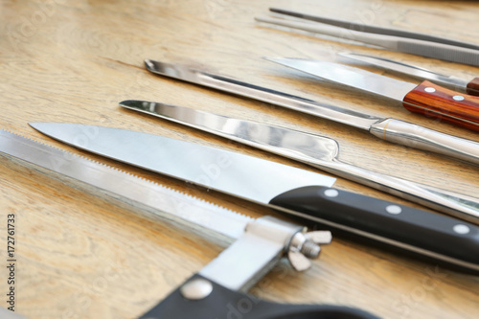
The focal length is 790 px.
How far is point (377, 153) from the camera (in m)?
0.557
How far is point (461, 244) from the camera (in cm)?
41.3
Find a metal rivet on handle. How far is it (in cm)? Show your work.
Position in the image: (196, 288)
Edge pixels: (180, 291), (212, 285)
Apparent span = √((212 − 180)² + (291 − 285)²) = 33 px
True span ≈ 1.6 cm
Distance = focal length × true span ÷ apparent span = 790 × 1.6 ÷ 33 = 38.3 cm
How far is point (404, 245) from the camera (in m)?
0.432
